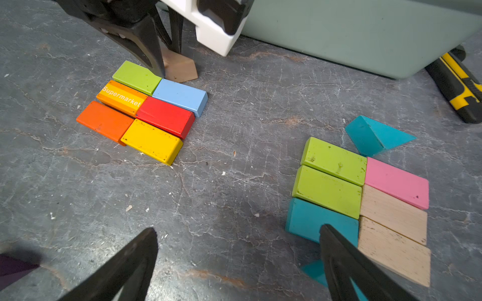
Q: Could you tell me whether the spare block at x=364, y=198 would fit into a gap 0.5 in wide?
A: No.
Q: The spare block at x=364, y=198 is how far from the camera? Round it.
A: Roughly 0.16 m from the viewpoint.
